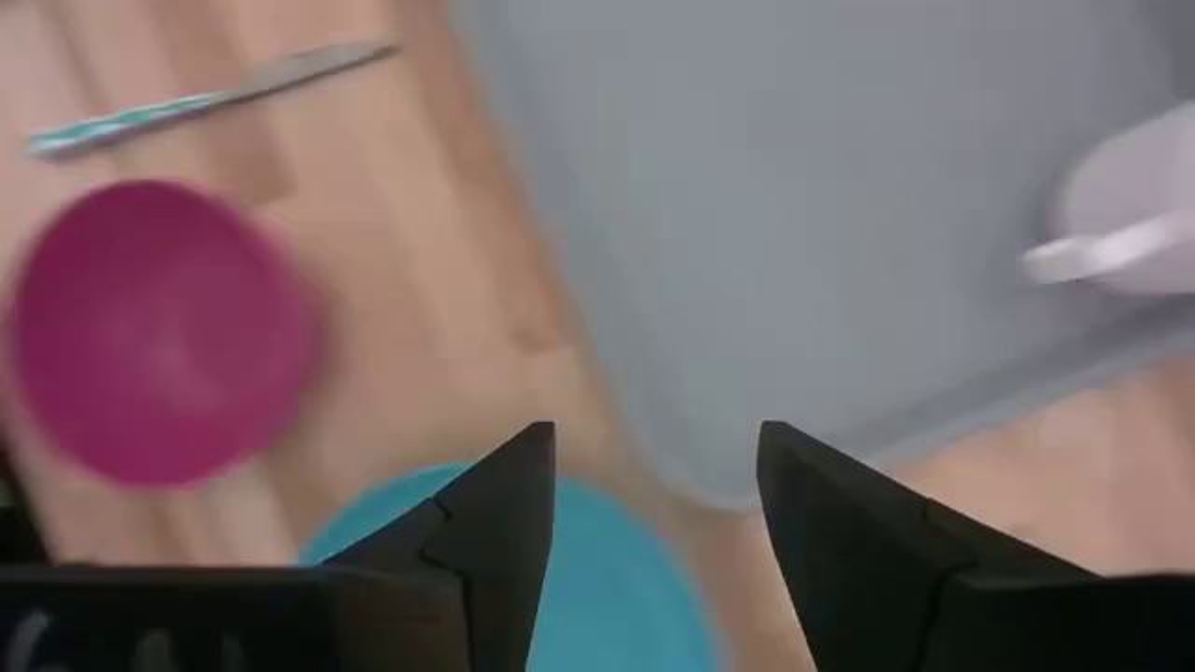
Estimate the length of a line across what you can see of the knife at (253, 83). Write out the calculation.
Real size ≈ 24.0 cm
Endpoints: (28, 152), (386, 43)
Size in the image = sqrt((386 - 28)^2 + (152 - 43)^2) = 374 px
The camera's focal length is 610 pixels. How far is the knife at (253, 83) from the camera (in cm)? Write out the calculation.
Distance from the camera = focal length * real size / size in the image = 610 * 24.0 / 374 = 39.1 cm
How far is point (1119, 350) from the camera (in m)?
0.29
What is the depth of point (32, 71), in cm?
37.7
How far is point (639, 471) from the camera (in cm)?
33.2
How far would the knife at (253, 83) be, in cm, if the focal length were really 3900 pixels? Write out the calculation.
Distance from the camera = focal length * real size / size in the image = 3900 * 24.0 / 374 = 250.3 cm
